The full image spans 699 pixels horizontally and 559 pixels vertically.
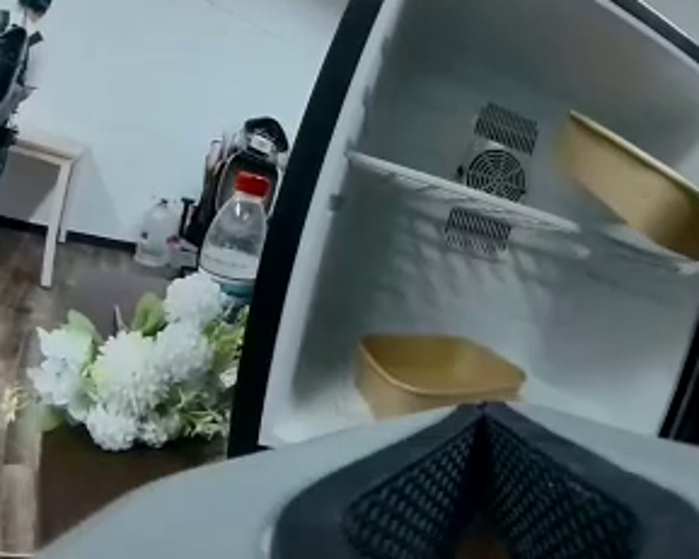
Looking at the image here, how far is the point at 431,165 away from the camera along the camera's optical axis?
0.436 m

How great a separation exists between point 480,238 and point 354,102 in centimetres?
28.8

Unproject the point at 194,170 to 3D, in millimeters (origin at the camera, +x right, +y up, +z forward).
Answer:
(-1239, 802, 2879)

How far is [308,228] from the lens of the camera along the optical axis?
9.72 inches

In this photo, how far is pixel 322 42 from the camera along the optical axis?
303.2cm

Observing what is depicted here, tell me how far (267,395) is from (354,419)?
0.085 meters

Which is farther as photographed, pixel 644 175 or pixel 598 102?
pixel 598 102

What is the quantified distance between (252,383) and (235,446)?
5.6 cm

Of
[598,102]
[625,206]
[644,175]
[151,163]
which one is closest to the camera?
[644,175]

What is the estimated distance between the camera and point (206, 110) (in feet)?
9.171

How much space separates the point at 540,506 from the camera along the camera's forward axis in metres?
0.070

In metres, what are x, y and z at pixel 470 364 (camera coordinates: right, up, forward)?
(0.138, -0.105, 0.421)

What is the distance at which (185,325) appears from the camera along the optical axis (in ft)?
0.983

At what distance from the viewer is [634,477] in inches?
2.09

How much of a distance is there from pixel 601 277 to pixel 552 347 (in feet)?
0.431

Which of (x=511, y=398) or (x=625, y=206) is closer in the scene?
(x=625, y=206)

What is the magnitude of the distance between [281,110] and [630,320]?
3257 mm

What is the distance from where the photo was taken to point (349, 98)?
23.1cm

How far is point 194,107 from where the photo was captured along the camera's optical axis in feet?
9.028

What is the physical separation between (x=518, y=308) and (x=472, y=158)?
0.221 m

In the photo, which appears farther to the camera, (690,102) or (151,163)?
(151,163)

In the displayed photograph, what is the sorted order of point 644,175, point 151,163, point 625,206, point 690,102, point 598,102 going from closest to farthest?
point 644,175
point 625,206
point 690,102
point 598,102
point 151,163

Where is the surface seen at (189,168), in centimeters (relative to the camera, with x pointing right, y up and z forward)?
(-127.3, 81.5, 285.9)
